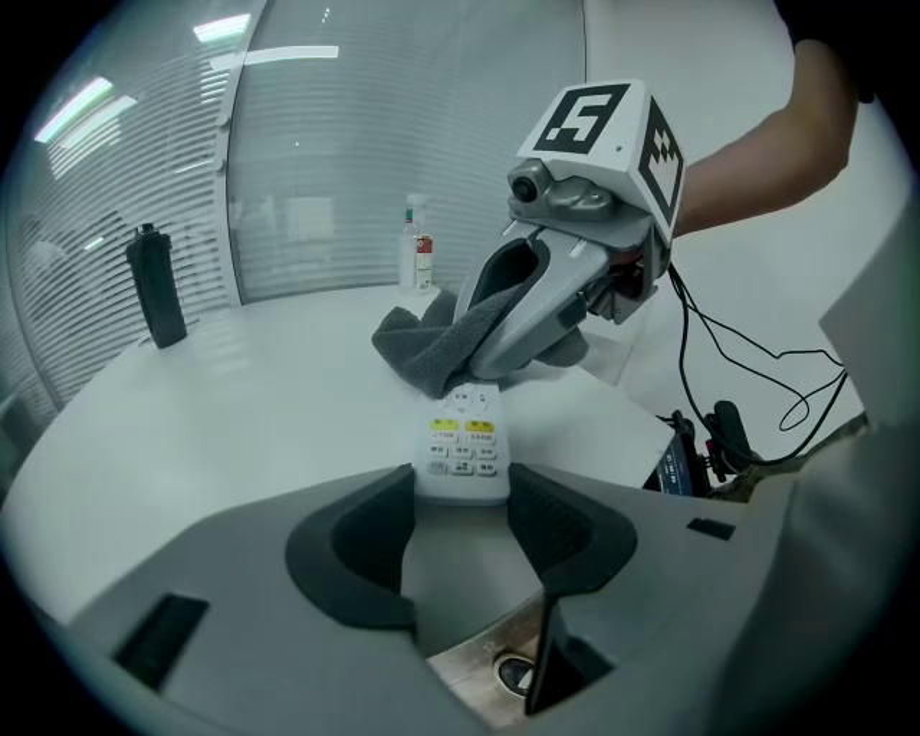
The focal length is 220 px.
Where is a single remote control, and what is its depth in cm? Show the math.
Pixel: (463, 444)
Opposite edges: (423, 440), (507, 444)
Span in pixels = sqrt((507 - 423)^2 + (444 - 440)^2) = 84 px
Physical span ≈ 4.3 cm
Depth = focal length * physical span / span in pixels = 220 * 4.3 / 84 = 11.3 cm
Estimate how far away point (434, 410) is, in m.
0.115
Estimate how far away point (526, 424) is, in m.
0.151
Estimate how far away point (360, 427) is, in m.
0.134
